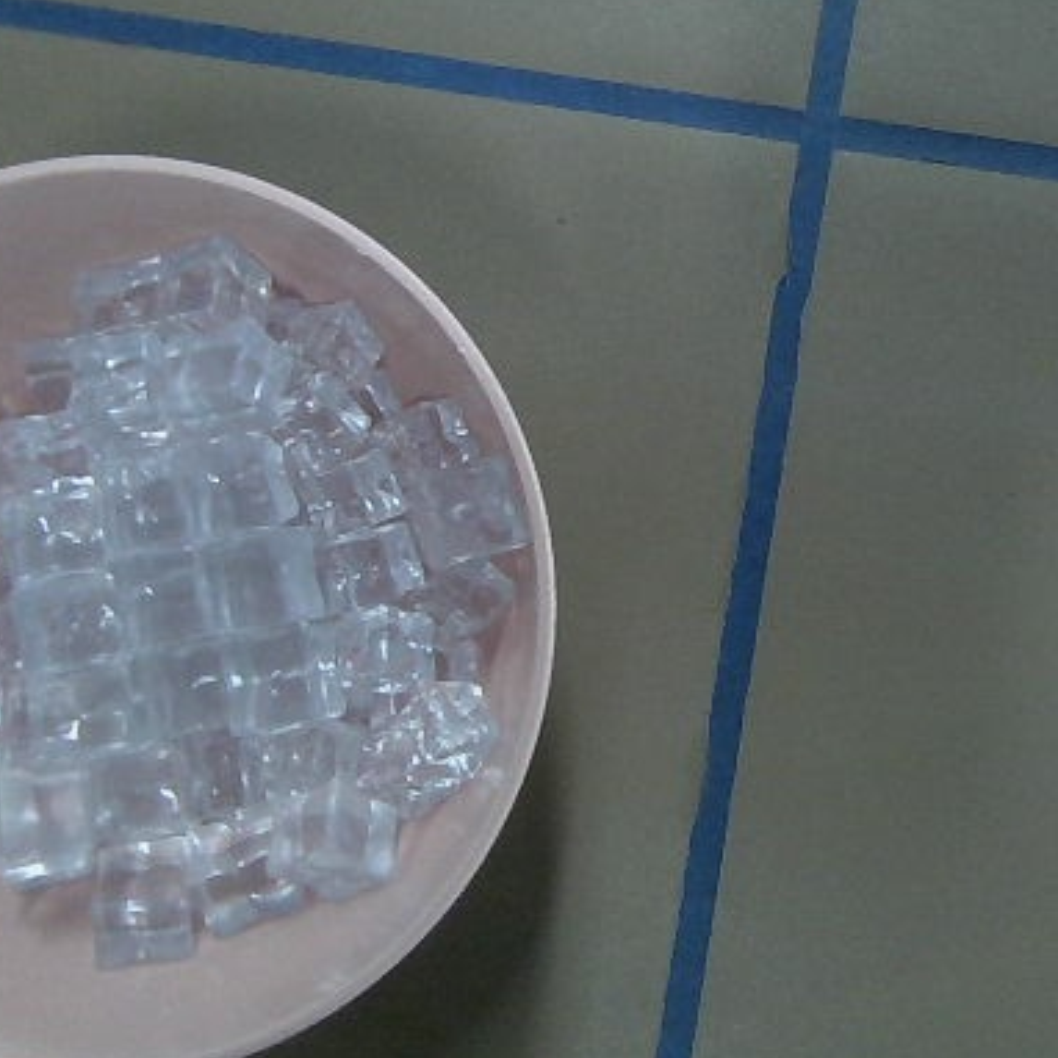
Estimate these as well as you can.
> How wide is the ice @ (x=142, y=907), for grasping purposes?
Around 2.4 cm.
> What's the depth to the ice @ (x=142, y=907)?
Around 31.7 cm.
